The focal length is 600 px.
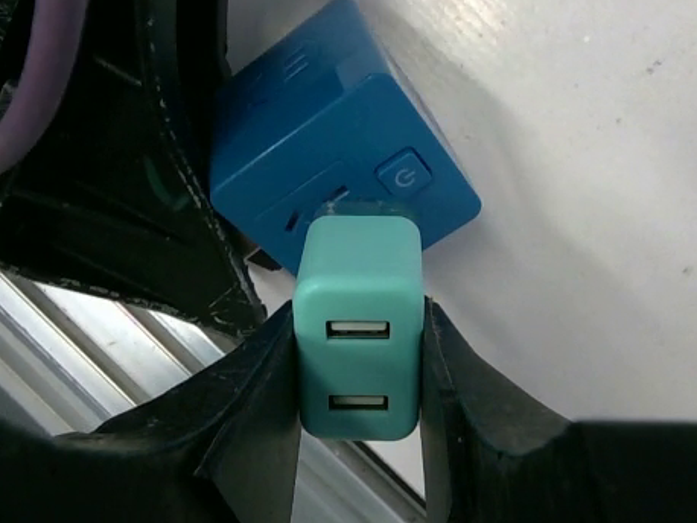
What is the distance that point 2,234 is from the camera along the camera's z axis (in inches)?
6.18

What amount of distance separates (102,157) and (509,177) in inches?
5.46

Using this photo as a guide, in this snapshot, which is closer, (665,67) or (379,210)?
(379,210)

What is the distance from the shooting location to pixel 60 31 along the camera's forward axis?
0.392 ft

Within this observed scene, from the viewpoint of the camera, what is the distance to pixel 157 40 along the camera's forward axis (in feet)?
0.450

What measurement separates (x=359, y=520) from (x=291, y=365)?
17.6cm

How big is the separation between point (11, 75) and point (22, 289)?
15.1 cm

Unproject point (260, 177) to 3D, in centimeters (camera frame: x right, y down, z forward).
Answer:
(-2.2, -2.1, 15.2)

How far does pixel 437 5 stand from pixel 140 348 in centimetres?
18.5

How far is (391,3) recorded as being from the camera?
21.8 cm

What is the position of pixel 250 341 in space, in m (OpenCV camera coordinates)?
(-0.018, 0.015, 0.115)

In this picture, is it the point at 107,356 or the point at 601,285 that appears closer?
the point at 601,285

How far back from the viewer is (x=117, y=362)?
0.871 feet

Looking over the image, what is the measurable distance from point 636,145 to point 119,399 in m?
0.235

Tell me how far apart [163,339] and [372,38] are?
0.161m

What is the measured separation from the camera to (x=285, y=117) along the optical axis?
154 mm

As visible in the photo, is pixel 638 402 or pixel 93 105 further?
pixel 638 402

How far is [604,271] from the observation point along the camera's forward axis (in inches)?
8.57

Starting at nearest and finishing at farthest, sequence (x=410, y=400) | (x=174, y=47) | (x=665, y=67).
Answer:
(x=410, y=400) < (x=174, y=47) < (x=665, y=67)

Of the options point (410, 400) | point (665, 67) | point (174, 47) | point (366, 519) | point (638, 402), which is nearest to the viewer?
point (410, 400)

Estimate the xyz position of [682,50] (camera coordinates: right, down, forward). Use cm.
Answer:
(11.8, -7.4, 20.0)

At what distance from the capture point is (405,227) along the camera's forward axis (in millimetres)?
137

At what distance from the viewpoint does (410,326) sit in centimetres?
11.9
